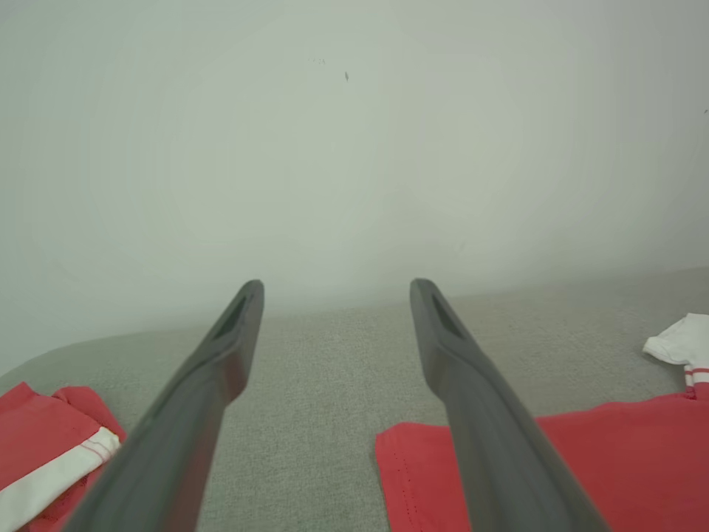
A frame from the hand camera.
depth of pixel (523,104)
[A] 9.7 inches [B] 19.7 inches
[B] 19.7 inches
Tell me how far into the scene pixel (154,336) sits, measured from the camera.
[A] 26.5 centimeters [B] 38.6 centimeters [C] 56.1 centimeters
[B] 38.6 centimeters
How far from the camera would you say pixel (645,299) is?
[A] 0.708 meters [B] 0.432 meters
[B] 0.432 meters
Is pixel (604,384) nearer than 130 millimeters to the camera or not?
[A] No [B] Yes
[A] No
